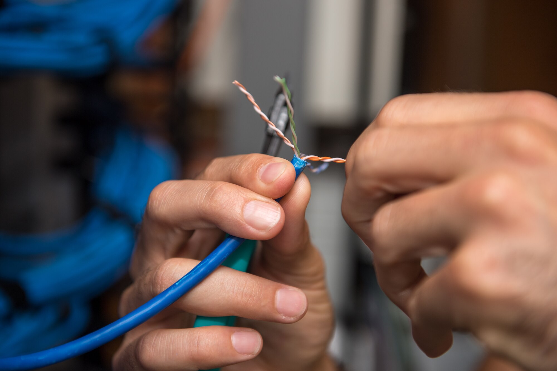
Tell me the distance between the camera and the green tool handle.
12.7 cm
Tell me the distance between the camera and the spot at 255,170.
11.9 cm
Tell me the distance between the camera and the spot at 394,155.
9.4 cm
